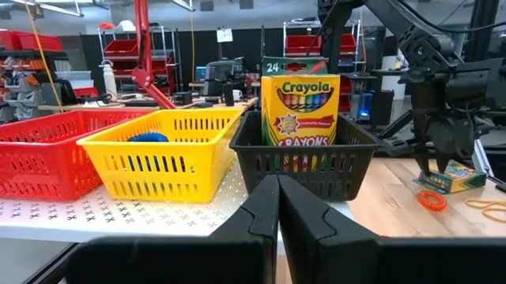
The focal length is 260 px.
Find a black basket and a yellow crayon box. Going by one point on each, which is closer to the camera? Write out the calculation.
Black basket: at (333, 180), depth ≈ 20.0 cm
Yellow crayon box: at (299, 97), depth ≈ 24.0 cm
Comparison: 20.0 < 24.0
Closer to the camera: black basket
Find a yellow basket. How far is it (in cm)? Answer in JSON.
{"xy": [172, 170], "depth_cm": 20.1}
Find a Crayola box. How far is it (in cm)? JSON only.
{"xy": [461, 178], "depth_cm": 50.9}
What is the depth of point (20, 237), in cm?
19.1
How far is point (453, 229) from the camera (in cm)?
39.4
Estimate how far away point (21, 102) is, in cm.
228.8
